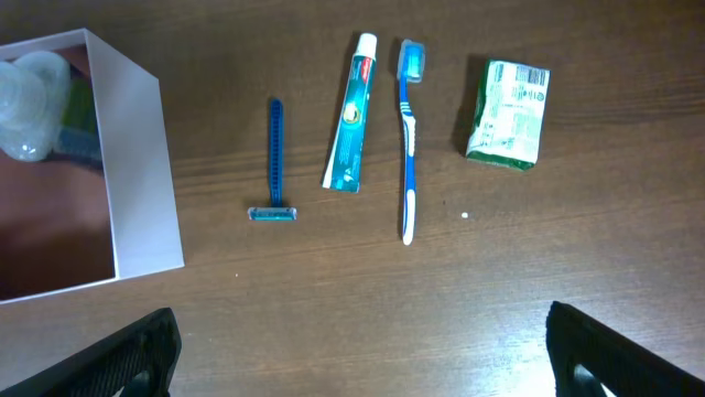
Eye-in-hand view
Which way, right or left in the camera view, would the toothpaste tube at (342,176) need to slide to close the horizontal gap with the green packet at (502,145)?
right

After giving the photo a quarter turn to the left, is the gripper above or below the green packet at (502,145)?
below

